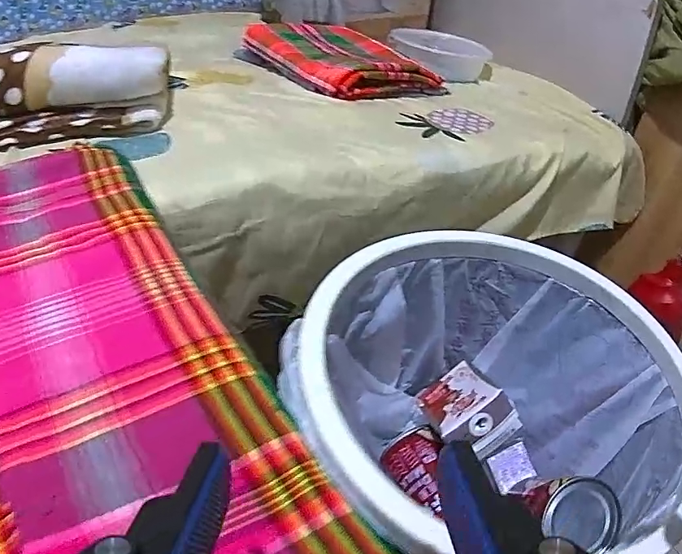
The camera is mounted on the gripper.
which one is more distant the spot at x=290, y=460 or the spot at x=406, y=54 spot at x=406, y=54
For my depth test, please say which of the spot at x=260, y=296 and the spot at x=497, y=123 is the farther object. spot at x=497, y=123
How far does the camera sit from the plaid desk at x=55, y=318? Give it in m. Just the number. 0.233
Find which of the spot at x=77, y=473 and the spot at x=587, y=500 lies farther from the camera. spot at x=587, y=500
The spot at x=480, y=282 — depth? Give it in m. Just the number. 0.354
